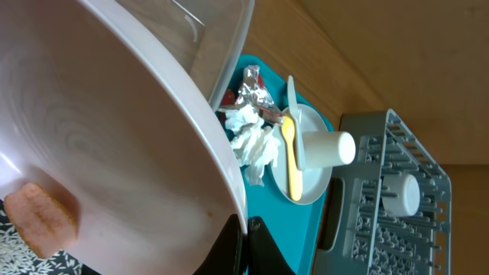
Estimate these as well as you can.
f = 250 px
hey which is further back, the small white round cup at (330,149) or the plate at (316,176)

The plate

